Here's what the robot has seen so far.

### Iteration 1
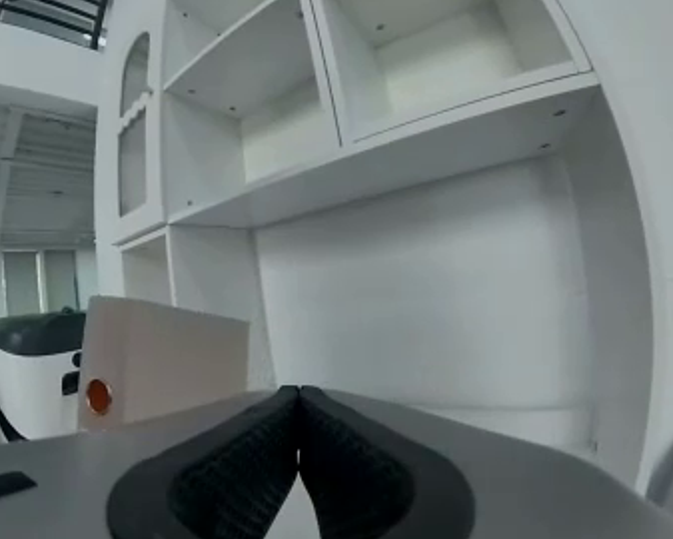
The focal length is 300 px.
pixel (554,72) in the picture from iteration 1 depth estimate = 0.227 m

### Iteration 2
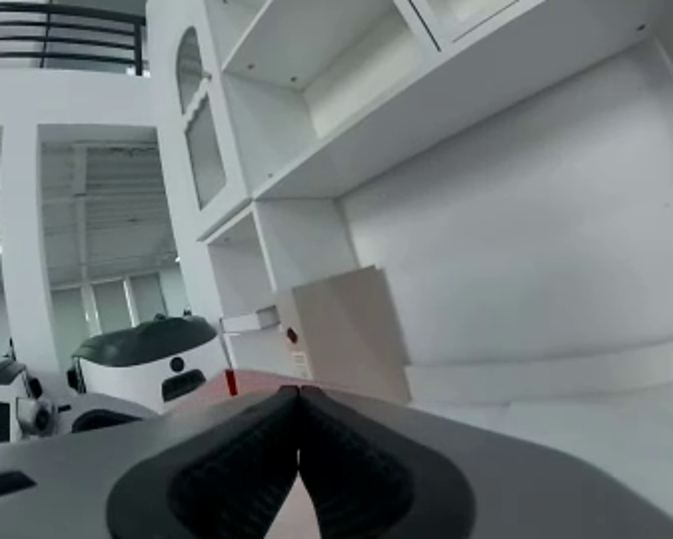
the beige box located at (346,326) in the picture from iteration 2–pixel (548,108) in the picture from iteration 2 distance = 0.514 m
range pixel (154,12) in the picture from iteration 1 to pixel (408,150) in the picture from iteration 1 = 0.812 m
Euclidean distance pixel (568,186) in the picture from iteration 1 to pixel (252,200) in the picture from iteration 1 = 0.523 m
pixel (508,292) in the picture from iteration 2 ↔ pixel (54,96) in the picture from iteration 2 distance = 2.416 m
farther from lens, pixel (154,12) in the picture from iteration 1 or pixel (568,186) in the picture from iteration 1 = pixel (154,12) in the picture from iteration 1
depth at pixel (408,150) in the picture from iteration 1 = 0.352 m
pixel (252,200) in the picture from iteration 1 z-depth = 0.482 m
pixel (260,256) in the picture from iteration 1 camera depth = 0.757 m
